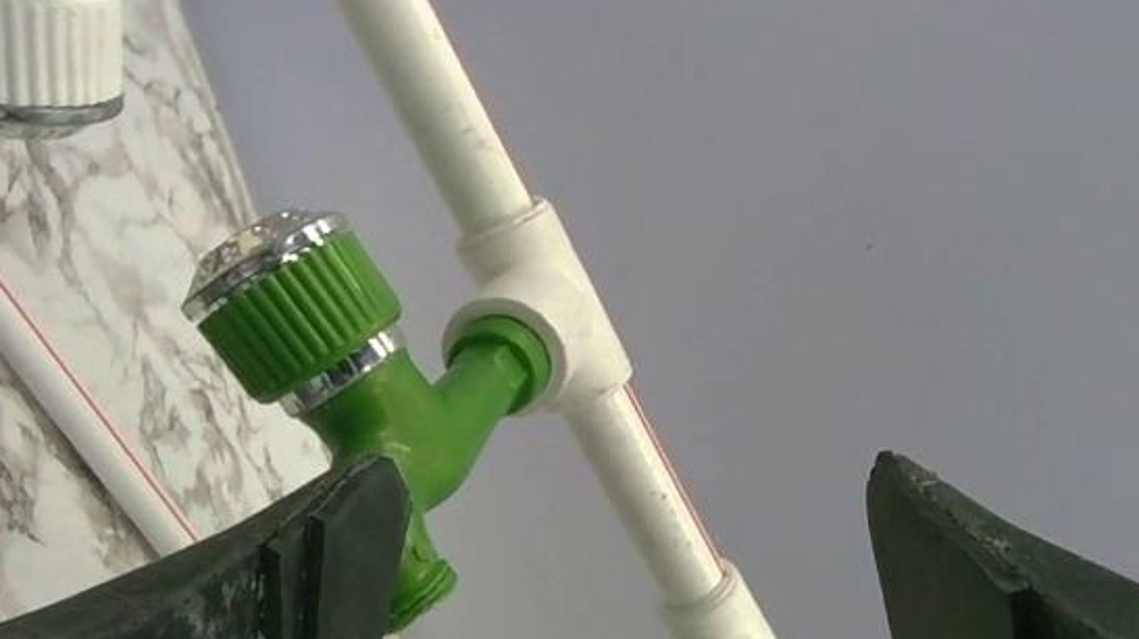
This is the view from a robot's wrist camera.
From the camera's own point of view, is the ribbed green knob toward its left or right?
left

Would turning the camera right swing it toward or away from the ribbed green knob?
away from

